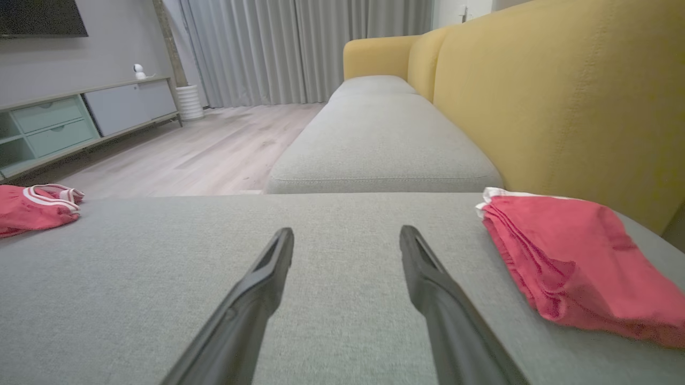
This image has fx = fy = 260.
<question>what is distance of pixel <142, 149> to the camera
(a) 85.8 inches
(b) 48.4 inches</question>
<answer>a</answer>
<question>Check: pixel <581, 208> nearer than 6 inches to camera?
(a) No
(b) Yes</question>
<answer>a</answer>
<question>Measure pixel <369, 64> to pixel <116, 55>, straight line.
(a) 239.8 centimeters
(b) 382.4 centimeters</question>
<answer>a</answer>
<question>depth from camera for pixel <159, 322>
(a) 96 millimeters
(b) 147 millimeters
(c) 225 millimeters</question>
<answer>c</answer>
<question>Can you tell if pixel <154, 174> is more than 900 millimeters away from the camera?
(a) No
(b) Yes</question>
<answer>b</answer>
